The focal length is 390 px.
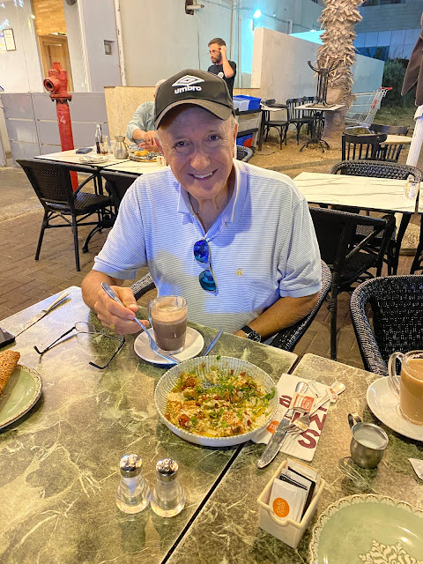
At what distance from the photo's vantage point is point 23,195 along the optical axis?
704 cm

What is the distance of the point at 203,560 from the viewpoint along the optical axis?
2.28ft

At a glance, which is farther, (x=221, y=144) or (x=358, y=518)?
(x=221, y=144)

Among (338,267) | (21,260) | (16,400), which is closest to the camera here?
(16,400)

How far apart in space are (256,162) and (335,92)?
3.75 metres

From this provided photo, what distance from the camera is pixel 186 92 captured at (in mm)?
1256

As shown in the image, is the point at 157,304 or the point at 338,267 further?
the point at 338,267

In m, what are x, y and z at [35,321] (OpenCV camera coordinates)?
(-0.63, 0.14, 1.40)

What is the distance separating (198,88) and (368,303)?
103 centimetres

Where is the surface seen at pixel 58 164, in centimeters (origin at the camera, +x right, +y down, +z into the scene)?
(-152, -117, 390)

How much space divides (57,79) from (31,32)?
5.57m

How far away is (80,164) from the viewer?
4.17m

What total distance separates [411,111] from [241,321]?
68.6 ft

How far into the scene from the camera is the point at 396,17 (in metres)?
20.3

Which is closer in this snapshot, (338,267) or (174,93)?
(174,93)

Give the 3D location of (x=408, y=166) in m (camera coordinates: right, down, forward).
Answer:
(1.87, -1.09, 3.72)

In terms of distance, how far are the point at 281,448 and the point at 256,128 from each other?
10.3 metres

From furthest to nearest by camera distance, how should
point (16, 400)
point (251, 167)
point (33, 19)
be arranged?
1. point (33, 19)
2. point (251, 167)
3. point (16, 400)

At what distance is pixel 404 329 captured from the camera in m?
1.63

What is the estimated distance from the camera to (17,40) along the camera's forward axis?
382 inches

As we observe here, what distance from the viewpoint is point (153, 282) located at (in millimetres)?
1877

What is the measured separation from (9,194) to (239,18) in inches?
377

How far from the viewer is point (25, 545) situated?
0.72 m
